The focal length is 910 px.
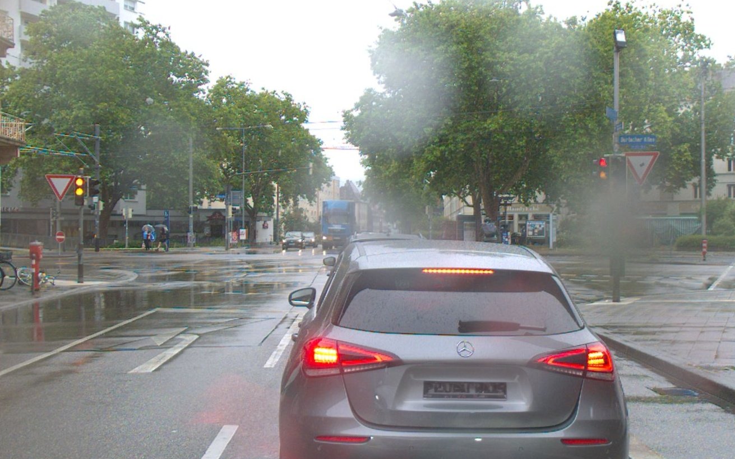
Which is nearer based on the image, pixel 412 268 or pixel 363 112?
pixel 412 268

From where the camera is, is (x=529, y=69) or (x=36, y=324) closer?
(x=36, y=324)

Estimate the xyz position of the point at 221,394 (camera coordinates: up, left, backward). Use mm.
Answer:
(-1456, 1352, -8414)

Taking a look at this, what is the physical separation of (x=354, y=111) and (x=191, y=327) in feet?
176

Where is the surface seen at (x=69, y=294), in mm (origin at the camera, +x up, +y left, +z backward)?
(-1570, 7551, -23076)

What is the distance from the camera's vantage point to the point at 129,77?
7903 centimetres

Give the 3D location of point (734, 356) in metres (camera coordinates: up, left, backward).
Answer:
(-1.38, -4.18, -10.24)

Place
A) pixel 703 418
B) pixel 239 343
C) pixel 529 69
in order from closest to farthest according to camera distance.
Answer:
pixel 703 418, pixel 239 343, pixel 529 69

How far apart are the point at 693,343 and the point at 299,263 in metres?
8.41

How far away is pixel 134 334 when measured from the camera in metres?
14.0

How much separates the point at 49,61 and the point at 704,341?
77.6m

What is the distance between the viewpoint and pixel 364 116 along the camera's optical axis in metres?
64.0

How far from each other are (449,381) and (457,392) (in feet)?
0.20

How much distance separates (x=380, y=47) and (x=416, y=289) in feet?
211

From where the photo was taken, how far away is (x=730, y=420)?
752 centimetres

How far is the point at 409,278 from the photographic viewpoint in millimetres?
4189

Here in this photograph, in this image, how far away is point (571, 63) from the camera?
5948 centimetres

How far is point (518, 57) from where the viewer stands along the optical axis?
5842cm

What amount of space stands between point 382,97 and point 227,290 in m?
18.8

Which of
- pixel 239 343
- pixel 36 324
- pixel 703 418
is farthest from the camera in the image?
pixel 36 324

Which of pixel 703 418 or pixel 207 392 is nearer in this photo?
pixel 703 418

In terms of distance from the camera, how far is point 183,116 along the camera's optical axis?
79.9 meters

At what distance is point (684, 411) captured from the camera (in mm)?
7879
